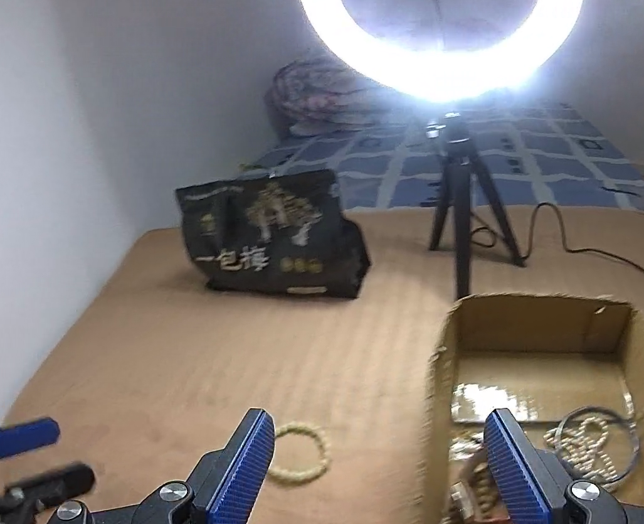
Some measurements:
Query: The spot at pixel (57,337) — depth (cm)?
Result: 53.4 centimeters
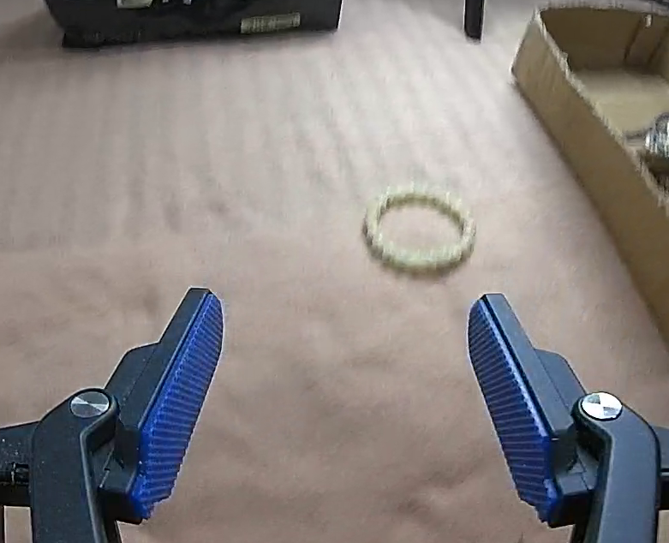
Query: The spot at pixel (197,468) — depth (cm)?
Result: 22.4 centimeters
